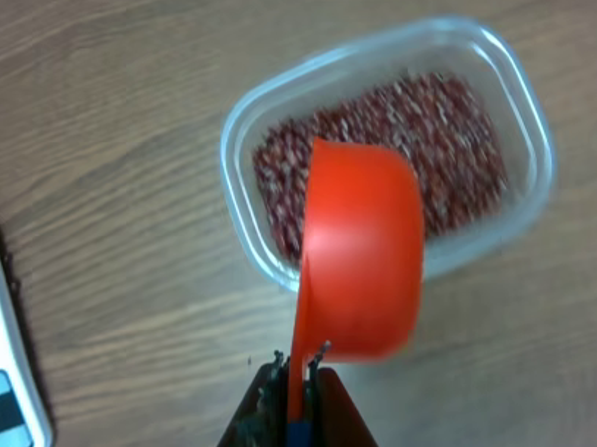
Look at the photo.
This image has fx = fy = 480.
camera to the point at [528, 387] distance pls
A rough figure will do.
Answer:
28cm
Let me know whether the point at [453, 75] is farther from the camera than 40cm. Reply YES or NO.
Answer:
NO
please estimate depth for the point at [430, 138]
A rough figure will do.
Answer:
26cm
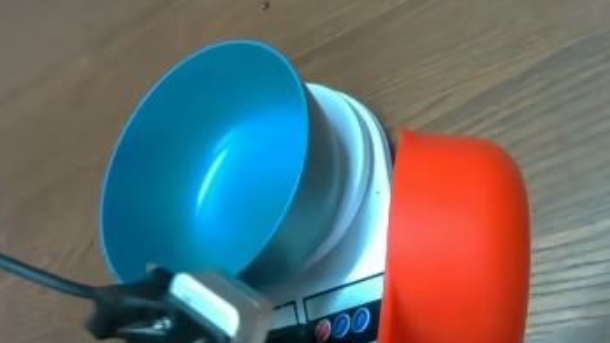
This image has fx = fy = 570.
camera to the point at [472, 80] distance pls
A rough figure will do.
Answer:
38cm
Let me know whether the point at [343, 305] is farther from the camera than 20cm. Reply YES or NO.
Answer:
YES
please estimate depth for the point at [554, 58]
A rough figure will do.
Answer:
35cm
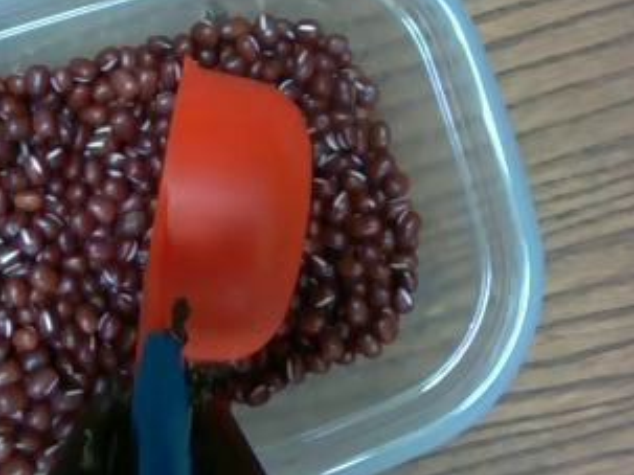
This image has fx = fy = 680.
camera to the point at [540, 116] distance pls
A rough figure will do.
Answer:
23cm
Let me know whether the point at [383, 463] is farther from the camera than 25cm. Reply YES or NO.
Answer:
NO
please estimate depth for the point at [122, 266]
A rough figure will do.
Answer:
16cm
